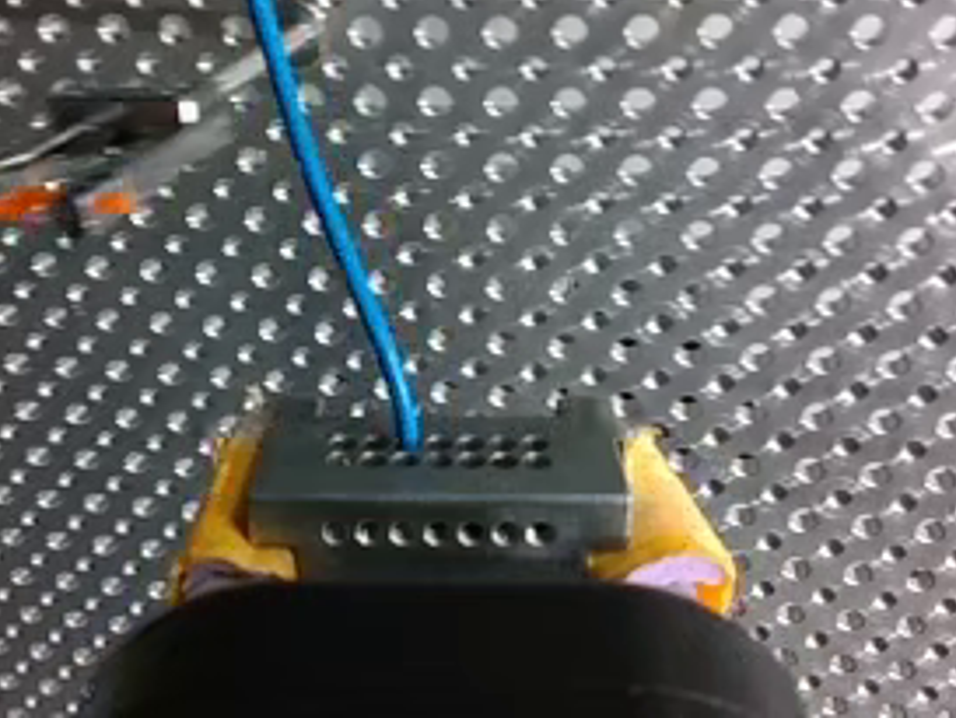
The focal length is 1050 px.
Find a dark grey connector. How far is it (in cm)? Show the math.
Position in the image: (439, 474)
Opposite edges: (247, 487), (628, 492)
Size in pixels = √((628 − 247)² + (492 − 487)²) = 381 px
Real size ≈ 4.1 cm
Depth = focal length × real size / size in pixels = 1050 × 4.1 / 381 = 11.3 cm
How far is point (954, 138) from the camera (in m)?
0.294
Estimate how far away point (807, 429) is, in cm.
34.1
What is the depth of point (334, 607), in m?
0.081
